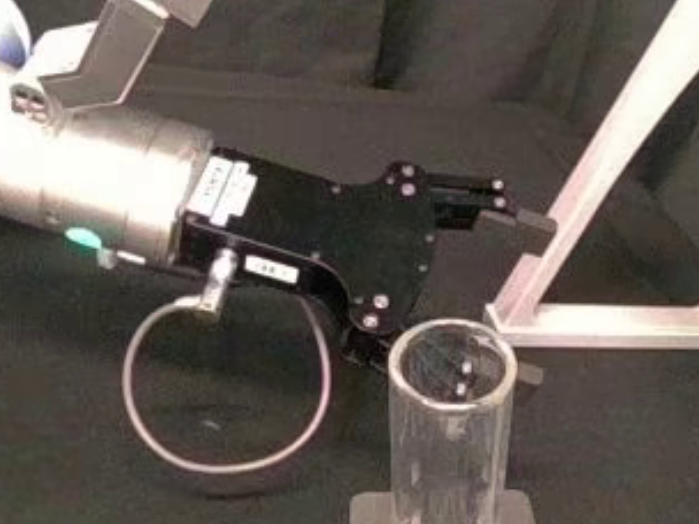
how far is the spot at 346,10 from the spot at 585,90 in real life
Roughly is fine.
=> 24 centimeters
Please report the distance between the lens and the spot at 267,329. Roughly is fine.
=> 49 centimeters
Of the spot at 139,178 and the spot at 240,345, which lies nearer to the camera?
=> the spot at 139,178
Is the spot at 428,109 farther from the camera than the spot at 102,274, or is it the other way around?
=> the spot at 428,109
Based on this photo, what's the distance between the spot at 240,345 and the spot at 102,274? Roughly is fine.
=> 9 centimeters
What distance is there between the spot at 139,178 and the spot at 428,109? Roughly is fine.
=> 48 centimeters
